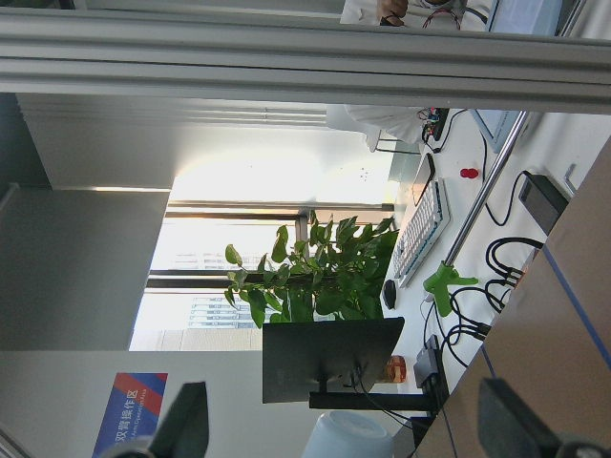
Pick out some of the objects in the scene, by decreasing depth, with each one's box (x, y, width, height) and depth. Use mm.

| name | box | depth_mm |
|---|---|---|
| blue sign | [93, 373, 75, 85] | 2444 |
| black computer mouse | [383, 280, 13, 29] | 1572 |
| amber jar | [377, 355, 30, 29] | 1447 |
| white keyboard | [392, 179, 58, 108] | 1236 |
| black computer monitor | [263, 318, 141, 85] | 1063 |
| red round object | [460, 168, 19, 11] | 934 |
| metal rod | [445, 111, 83, 155] | 714 |
| black power adapter | [519, 172, 49, 63] | 661 |
| metal rod | [559, 0, 27, 36] | 595 |

